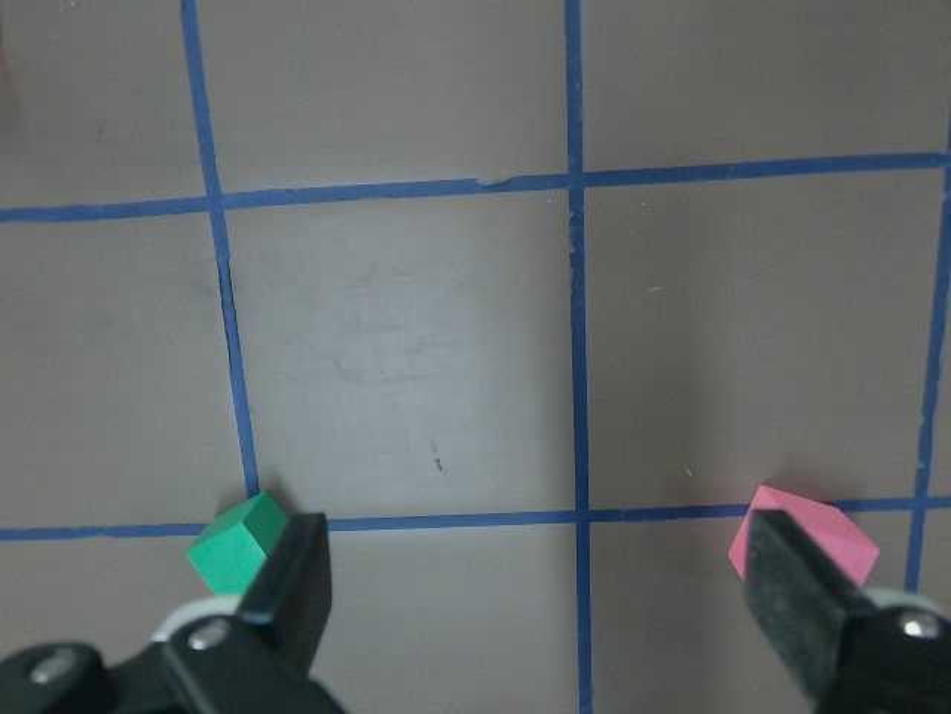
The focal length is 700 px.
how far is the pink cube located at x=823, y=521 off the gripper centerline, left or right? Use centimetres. Right 20.4 centimetres
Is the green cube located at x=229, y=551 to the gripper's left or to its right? Left
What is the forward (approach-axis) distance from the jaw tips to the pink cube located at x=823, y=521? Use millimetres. ~283 millimetres
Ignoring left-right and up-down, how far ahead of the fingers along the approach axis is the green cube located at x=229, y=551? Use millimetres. ~272 millimetres
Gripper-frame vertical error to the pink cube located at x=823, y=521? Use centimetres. Down 13.1 centimetres
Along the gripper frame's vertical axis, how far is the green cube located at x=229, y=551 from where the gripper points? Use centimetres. Down 15.1 centimetres
